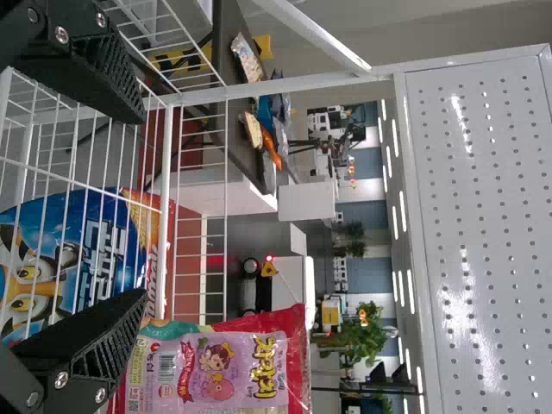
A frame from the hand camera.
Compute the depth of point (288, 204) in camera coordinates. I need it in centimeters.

521.7 cm

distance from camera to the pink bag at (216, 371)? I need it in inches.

14.1 in

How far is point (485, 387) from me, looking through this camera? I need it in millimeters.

372 mm

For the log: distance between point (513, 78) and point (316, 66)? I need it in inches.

70.0 in

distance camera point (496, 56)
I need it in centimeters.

43.9 cm

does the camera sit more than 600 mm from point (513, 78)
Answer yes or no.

no

